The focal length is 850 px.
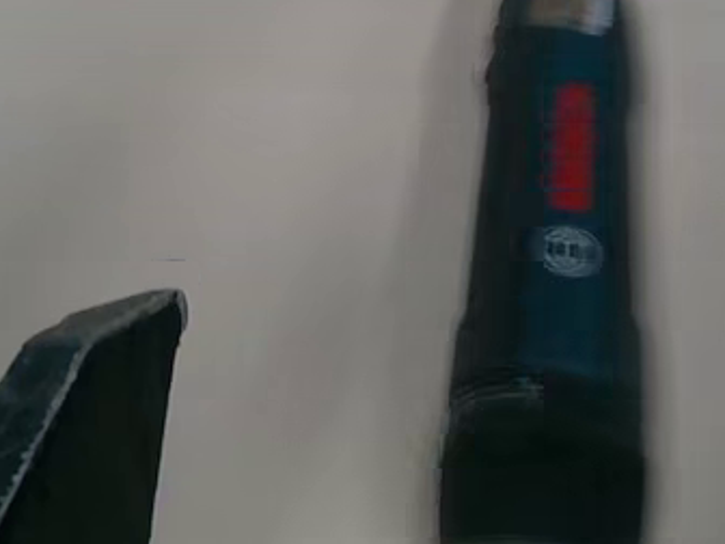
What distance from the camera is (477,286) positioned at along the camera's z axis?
0.174 m

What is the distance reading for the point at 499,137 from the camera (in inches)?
7.76

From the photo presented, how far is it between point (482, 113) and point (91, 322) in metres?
0.171

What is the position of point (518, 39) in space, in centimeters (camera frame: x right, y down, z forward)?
(4.0, -5.9, 21.3)

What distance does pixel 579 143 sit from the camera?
18.7 cm

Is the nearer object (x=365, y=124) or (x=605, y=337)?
(x=605, y=337)

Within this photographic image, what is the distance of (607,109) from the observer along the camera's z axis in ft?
0.639

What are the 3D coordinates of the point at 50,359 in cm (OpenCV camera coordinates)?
(-2.7, 0.7, 7.5)

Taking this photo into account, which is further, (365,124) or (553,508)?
(365,124)

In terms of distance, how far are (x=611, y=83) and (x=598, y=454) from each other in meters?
0.096

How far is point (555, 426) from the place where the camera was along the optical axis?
14.9 centimetres

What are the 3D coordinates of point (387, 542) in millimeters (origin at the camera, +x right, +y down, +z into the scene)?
(5, 53, 170)

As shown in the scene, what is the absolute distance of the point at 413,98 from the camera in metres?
0.245

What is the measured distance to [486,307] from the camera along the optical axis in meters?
0.169

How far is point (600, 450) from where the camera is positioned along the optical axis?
147mm

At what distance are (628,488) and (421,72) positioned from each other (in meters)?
0.145

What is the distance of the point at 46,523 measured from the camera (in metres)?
0.067

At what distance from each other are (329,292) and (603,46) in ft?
0.301

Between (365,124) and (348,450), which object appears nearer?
(348,450)

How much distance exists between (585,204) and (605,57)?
4.9cm
